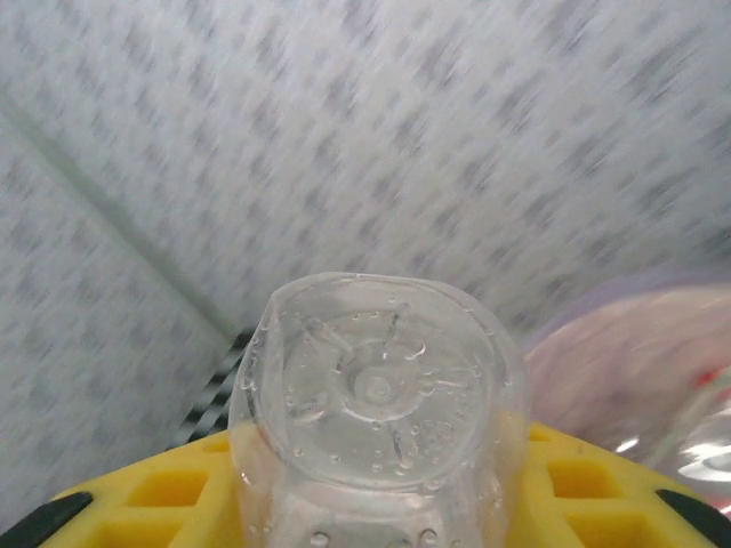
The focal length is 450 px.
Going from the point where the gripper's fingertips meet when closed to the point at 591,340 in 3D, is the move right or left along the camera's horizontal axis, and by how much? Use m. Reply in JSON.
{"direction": "right", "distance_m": 0.157}

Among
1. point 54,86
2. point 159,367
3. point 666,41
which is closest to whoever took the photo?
point 666,41

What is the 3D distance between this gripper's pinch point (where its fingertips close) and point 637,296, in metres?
0.28

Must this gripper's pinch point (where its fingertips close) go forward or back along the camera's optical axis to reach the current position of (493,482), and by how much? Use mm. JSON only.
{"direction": "back", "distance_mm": 26}

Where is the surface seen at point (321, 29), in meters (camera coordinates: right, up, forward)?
(-0.046, 0.248, 0.447)

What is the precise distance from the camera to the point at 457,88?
441 mm

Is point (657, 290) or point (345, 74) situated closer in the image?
point (657, 290)

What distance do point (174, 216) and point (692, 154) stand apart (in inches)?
28.90

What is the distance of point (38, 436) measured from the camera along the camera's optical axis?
0.71 meters

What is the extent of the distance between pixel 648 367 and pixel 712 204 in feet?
0.78

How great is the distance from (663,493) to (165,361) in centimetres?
96.7

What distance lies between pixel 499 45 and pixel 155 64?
1.360 feet

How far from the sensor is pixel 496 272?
1.984ft

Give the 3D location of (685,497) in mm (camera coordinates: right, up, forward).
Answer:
(44, -30, 60)

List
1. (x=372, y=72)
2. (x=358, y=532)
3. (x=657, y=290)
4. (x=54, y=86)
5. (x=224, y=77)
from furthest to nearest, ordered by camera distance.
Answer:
(x=54, y=86) → (x=224, y=77) → (x=372, y=72) → (x=657, y=290) → (x=358, y=532)

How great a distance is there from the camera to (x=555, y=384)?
0.33 meters

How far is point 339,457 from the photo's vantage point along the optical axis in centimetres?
7.0

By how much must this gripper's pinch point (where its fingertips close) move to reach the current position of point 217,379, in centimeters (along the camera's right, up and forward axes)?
(-28.9, -16.7, 76.4)

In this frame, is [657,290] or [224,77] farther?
[224,77]

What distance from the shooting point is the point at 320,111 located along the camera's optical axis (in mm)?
516

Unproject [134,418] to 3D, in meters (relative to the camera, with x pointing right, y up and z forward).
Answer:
(-0.444, -0.274, 0.843)

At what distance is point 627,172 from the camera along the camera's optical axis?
1.450ft

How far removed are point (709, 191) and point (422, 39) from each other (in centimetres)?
31.4

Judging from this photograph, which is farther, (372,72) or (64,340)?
(64,340)

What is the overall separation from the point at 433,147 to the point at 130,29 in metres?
0.39

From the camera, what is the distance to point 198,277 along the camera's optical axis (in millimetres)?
903

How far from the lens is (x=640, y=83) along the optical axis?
38.2cm
